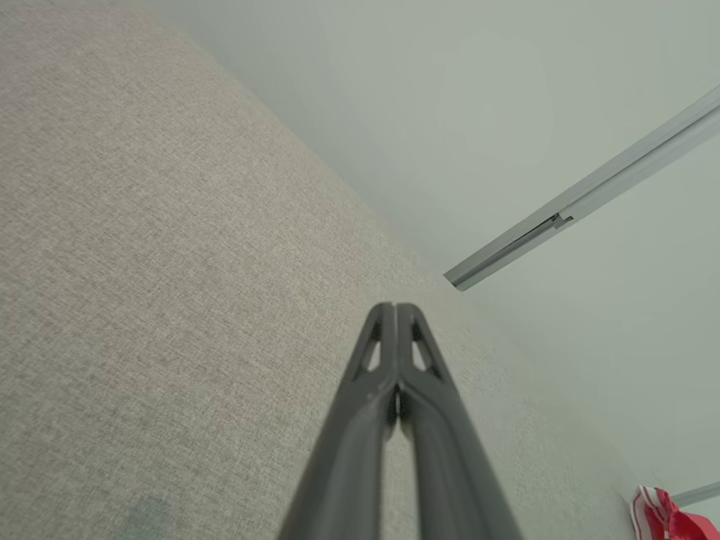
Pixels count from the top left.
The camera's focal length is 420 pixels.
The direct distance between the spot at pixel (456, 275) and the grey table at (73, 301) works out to 73.6 centimetres.
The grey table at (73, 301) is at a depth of 18.7 centimetres.
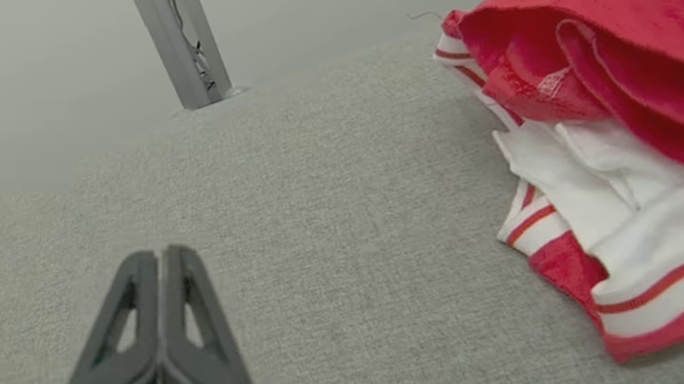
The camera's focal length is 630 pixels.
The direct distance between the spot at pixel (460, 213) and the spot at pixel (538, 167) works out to 3.5 centimetres.
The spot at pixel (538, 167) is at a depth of 29.1 centimetres.
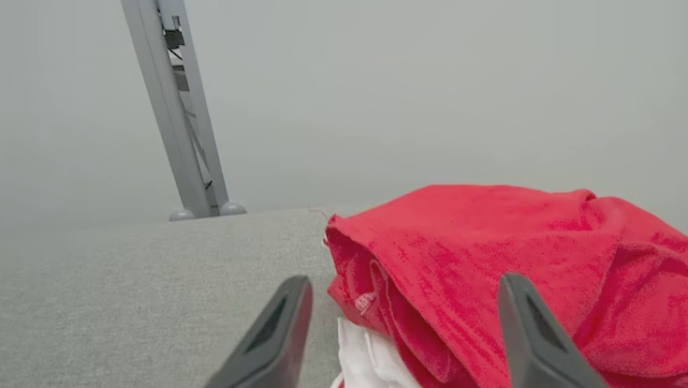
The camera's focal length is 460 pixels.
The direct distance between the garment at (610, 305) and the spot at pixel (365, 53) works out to 54.2 centimetres.
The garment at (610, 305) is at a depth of 19.0 centimetres.
